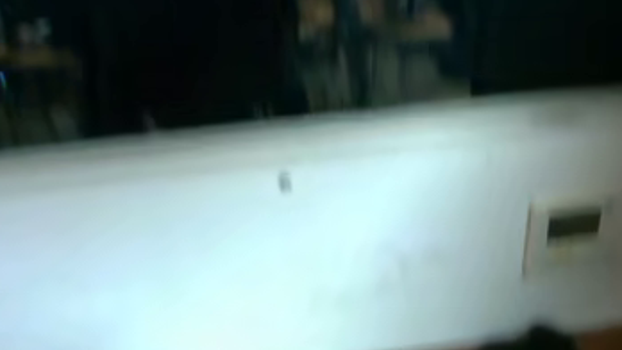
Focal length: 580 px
Query: Please report the distance between the lens and the spot at pixel (431, 297).
Result: 33.9 inches
Query: If you stretched a string from the spot at pixel (596, 134) straight to the spot at pixel (109, 241), how long would it be?
Result: 26.0 inches
Query: I'm wondering how far the spot at pixel (431, 297) is from the spot at pixel (356, 256).
Result: 5.7 inches
Query: What is the distance between the camera and the spot at pixel (596, 134)?
Result: 29.5 inches
Query: Is the spot at pixel (356, 256) nearer than 60 inches to the camera or not?
Result: Yes
